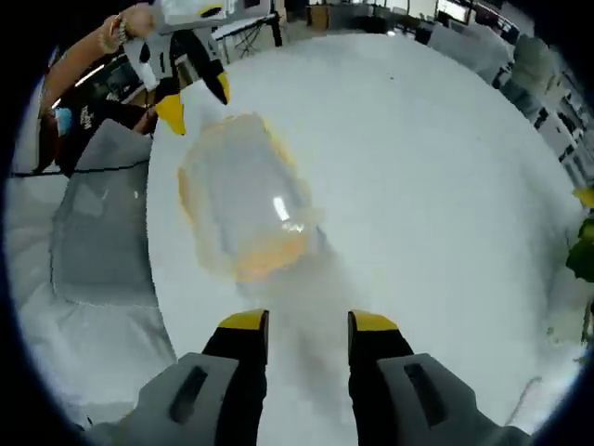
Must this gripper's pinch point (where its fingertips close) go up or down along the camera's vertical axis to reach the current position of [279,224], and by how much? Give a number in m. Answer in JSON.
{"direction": "up", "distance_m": 0.057}

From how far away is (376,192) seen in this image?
226 mm

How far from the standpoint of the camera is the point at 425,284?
0.177m

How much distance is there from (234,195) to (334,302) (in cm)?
18.4

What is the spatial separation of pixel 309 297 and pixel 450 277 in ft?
0.537

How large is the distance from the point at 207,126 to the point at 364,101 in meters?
0.313

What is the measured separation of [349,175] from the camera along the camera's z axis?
0.240 metres

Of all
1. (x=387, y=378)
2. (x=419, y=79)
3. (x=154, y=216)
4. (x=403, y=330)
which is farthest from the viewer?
(x=419, y=79)

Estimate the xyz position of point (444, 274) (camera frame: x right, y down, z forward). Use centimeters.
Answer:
(15.9, 5.5, 17.7)

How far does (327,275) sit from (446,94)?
0.524 m

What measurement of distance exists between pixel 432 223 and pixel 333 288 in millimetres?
143

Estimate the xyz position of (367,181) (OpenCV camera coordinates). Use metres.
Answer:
(0.079, -0.056, 0.234)

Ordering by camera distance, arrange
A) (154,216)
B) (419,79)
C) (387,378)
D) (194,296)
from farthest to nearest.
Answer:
(419,79)
(154,216)
(194,296)
(387,378)

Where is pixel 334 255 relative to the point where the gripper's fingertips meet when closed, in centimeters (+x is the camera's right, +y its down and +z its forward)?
(2.1, -2.4, 7.7)

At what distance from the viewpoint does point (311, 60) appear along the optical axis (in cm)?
41.0

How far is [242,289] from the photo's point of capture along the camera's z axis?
0.669 ft

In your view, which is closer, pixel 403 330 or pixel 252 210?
pixel 403 330

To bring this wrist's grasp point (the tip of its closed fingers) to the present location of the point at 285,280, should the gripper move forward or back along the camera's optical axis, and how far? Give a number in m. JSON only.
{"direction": "forward", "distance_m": 0.074}

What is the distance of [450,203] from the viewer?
207 millimetres

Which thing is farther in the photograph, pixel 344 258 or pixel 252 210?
pixel 252 210

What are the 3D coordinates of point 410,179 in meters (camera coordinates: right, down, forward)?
(0.140, -0.061, 0.227)

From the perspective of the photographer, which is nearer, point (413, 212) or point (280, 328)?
point (280, 328)

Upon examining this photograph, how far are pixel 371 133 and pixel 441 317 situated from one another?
0.269m

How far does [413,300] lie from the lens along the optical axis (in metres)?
0.173

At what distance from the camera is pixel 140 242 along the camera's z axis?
0.868 feet

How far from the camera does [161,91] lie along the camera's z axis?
12.5 centimetres

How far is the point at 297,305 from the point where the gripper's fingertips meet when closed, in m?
0.070
